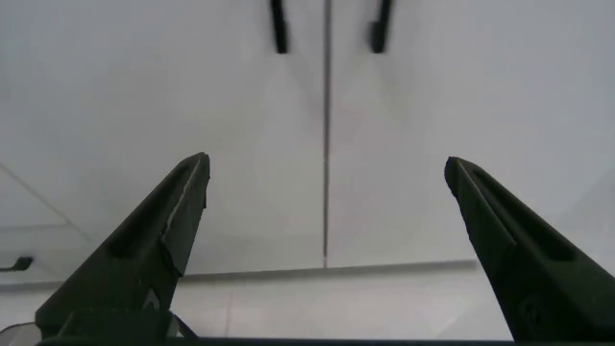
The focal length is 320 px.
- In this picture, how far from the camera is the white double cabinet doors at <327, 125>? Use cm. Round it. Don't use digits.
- Thirty-one centimetres.
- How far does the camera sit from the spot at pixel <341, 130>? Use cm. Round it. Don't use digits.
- Thirty-two centimetres.
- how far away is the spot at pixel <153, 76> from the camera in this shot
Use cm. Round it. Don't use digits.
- Twenty-seven centimetres.
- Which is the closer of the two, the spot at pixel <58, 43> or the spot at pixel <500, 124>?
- The spot at pixel <58, 43>.
